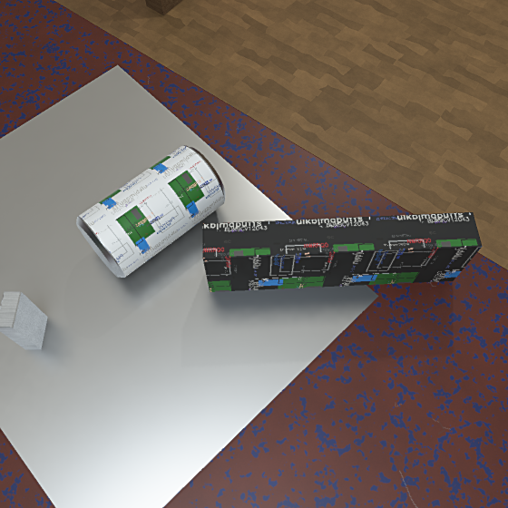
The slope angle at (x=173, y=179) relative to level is 10°.
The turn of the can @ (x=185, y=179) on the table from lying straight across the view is 42°.
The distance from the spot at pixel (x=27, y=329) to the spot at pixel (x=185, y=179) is 7 inches.
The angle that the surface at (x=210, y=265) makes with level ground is 90°.
